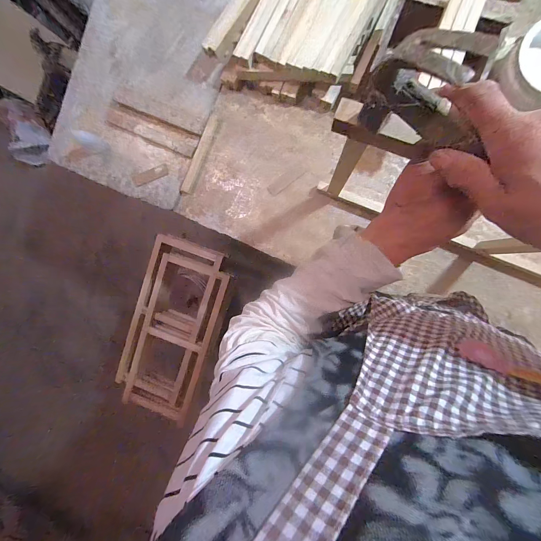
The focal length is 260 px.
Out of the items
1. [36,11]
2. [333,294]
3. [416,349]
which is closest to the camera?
[416,349]

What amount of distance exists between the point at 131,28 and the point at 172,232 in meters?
0.61

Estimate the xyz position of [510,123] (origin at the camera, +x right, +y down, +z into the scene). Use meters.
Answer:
(0.154, -0.094, 0.169)

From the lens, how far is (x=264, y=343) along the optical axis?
0.30m

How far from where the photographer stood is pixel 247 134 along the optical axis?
56.9cm

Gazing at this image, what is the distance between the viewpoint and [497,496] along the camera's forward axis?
0.14 meters

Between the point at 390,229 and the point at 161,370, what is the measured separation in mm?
1167

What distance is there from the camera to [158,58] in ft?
1.90

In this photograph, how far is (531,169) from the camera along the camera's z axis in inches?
6.49

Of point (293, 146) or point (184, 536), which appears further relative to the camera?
point (293, 146)

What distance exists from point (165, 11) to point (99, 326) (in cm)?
130.8

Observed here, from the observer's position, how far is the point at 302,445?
0.17 metres

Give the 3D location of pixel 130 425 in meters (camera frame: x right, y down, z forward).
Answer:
(-0.608, 0.667, 1.081)

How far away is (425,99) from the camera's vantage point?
0.20 m

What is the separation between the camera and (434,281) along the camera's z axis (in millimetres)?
534

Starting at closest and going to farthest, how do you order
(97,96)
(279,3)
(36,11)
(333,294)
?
(333,294)
(279,3)
(97,96)
(36,11)

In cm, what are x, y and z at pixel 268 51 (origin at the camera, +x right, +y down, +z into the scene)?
(-0.5, -40.8, 48.3)

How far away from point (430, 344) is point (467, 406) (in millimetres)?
62

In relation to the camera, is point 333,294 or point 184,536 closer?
point 184,536

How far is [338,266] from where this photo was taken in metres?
0.31

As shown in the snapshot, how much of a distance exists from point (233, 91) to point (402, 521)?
69.3cm

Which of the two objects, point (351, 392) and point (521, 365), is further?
point (521, 365)

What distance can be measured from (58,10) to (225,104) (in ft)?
4.49
